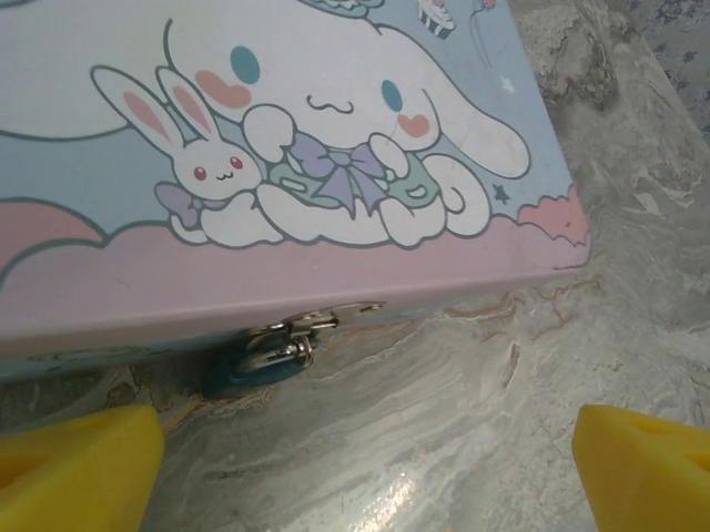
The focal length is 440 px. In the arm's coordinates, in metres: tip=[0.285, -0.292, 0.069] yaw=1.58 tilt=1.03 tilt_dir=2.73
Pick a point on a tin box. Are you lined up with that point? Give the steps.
Tin box: pixel (333, 144)
Spot straight below the gripper: (266, 439)
Gap right in the image ≈ -0.022 m (as if seen from straight overhead; perspective puts the point's pixel right of the landing spot)
Gap up in the image ≈ 0.050 m
Image right, in the arm's axes = (cos(yaw), sin(yaw)) = (cos(1.58), sin(1.58)) = (-0.009, 1.000)
Image up, in the arm's axes = (-sin(yaw), cos(yaw)) = (-1.000, -0.009)
Move = gap right * image right + gap up * image up = -0.022 * (-0.009, 1.000) + 0.050 * (-1.000, -0.009) = (-0.050, -0.022) m
Target = tip + move = (0.285, -0.292) + (-0.050, -0.022) = (0.235, -0.314) m
Length of the move = sqrt((-0.050)^2 + (-0.022)^2) = 0.055 m
Lined up (within 0.02 m)? 0.055 >= 0.02, so no
